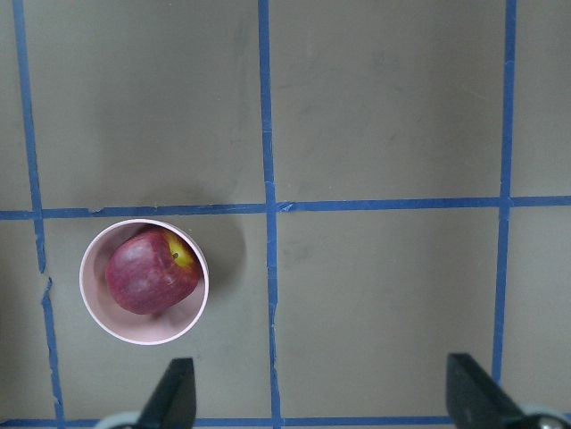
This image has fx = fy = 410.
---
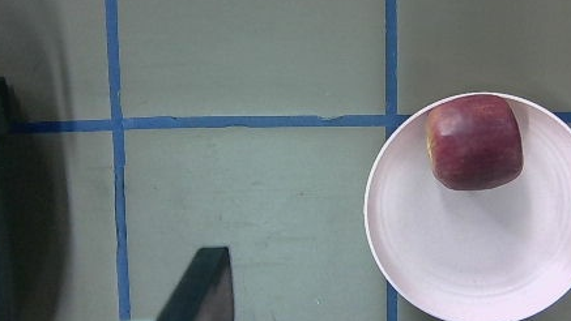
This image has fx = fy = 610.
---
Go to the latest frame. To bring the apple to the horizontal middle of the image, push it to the left.
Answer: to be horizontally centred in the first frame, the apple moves right.
